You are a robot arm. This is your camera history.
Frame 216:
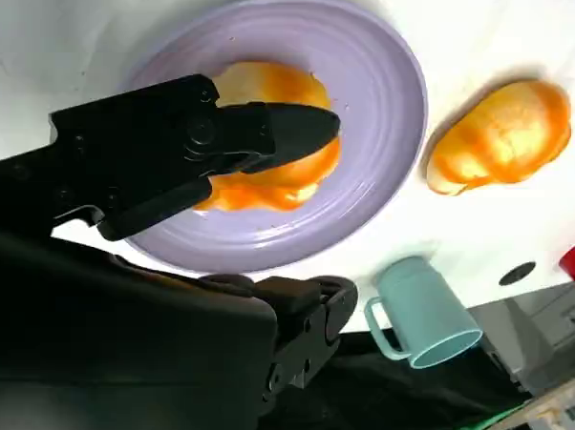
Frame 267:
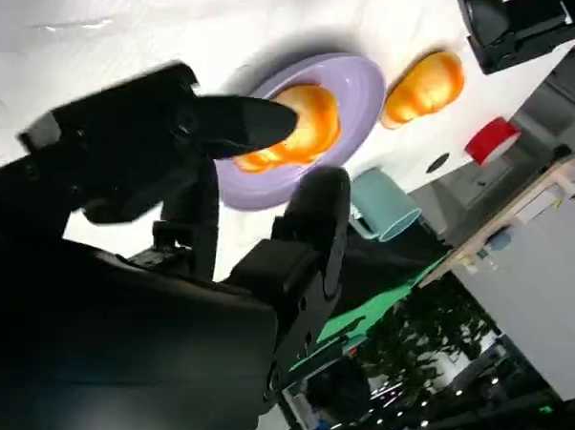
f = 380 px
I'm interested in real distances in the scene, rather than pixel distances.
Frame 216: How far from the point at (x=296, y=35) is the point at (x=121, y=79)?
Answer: 8.7 cm
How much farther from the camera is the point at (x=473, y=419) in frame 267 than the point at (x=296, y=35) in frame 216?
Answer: 460.7 cm
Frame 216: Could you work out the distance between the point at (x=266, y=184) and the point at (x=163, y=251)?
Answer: 9.0 cm
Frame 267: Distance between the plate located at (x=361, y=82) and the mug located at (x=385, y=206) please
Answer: 23.0 cm
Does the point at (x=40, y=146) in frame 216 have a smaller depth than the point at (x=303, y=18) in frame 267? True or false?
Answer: true
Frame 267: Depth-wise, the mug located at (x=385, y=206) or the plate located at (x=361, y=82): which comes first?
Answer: the plate
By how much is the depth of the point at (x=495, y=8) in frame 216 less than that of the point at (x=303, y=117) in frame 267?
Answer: 10.2 cm
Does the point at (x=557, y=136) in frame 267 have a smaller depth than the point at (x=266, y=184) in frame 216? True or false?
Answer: false
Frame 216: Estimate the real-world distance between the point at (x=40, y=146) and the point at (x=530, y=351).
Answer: 194.5 cm
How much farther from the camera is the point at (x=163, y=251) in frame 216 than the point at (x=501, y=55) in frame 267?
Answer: 5.0 cm
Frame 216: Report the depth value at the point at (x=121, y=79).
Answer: 18.0 cm
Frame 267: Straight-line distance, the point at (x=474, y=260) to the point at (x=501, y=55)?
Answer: 231.0 cm
